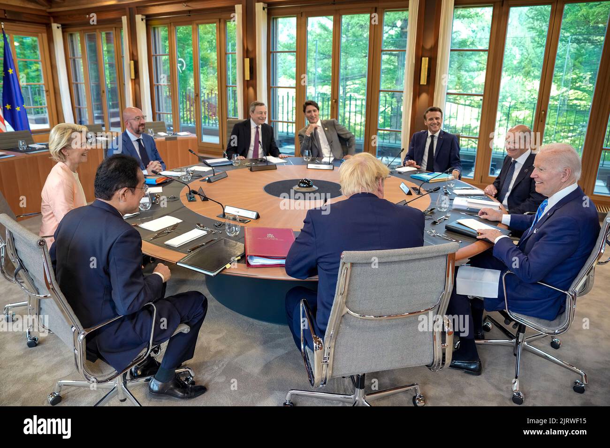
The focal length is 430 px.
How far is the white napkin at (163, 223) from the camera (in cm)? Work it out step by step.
Opposite edges: (138, 226), (182, 221)
True size: about 28.1 cm
Size in pixels = sqrt((182 - 138)^2 + (226 - 221)^2) = 44 px
Depth = focal length * true size / size in pixels = 430 * 28.1 / 44 = 274.6 cm
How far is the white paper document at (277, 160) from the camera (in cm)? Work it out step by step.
Opposite edges: (266, 157), (286, 161)
True size: about 23.6 cm
Size in pixels = sqrt((286 - 266)^2 + (161 - 157)^2) = 20 px
Depth = focal length * true size / size in pixels = 430 * 23.6 / 20 = 507.4 cm
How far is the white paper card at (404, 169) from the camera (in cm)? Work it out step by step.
Opposite edges: (395, 171), (416, 167)
True size: about 21.3 cm
Size in pixels = sqrt((416 - 395)^2 + (171 - 167)^2) = 21 px
Depth = focal length * true size / size in pixels = 430 * 21.3 / 21 = 436.1 cm
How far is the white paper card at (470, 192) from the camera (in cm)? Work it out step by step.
Opposite edges: (452, 192), (483, 192)
True size: about 25.4 cm
Size in pixels = 483 - 452 = 31 px
Depth = focal length * true size / size in pixels = 430 * 25.4 / 31 = 352.3 cm
